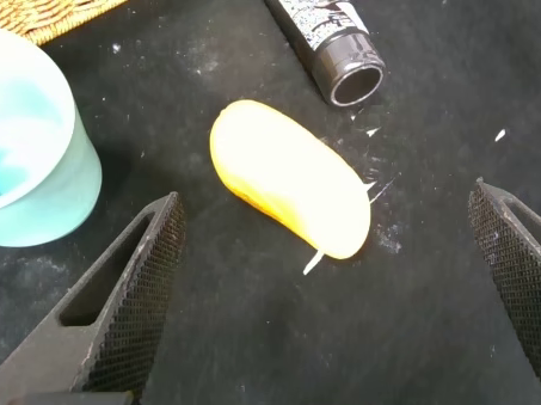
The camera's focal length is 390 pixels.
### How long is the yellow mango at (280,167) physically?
11.5 centimetres

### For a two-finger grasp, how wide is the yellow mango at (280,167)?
5.5 centimetres

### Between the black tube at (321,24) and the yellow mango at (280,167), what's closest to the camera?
the yellow mango

